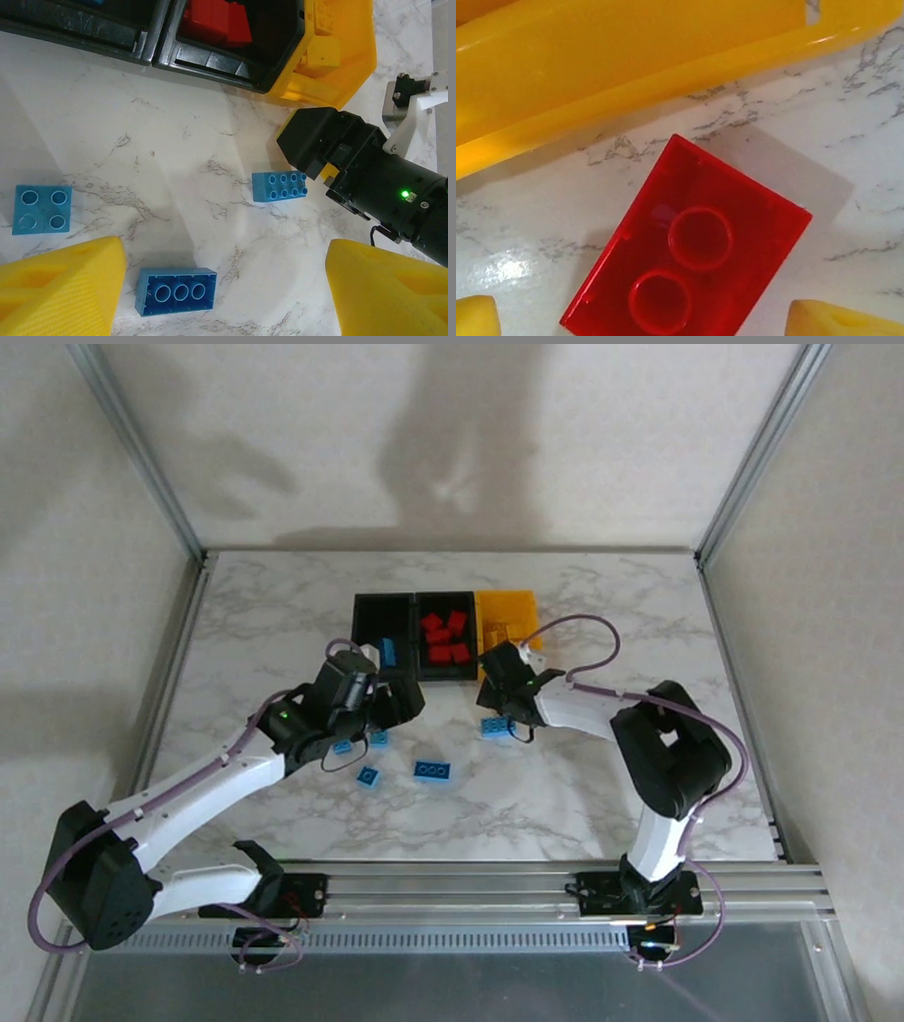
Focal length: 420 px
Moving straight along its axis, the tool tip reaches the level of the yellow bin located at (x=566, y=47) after 0.007 m.
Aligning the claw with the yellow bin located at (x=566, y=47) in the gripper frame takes 0.014 m left and 0.058 m up.
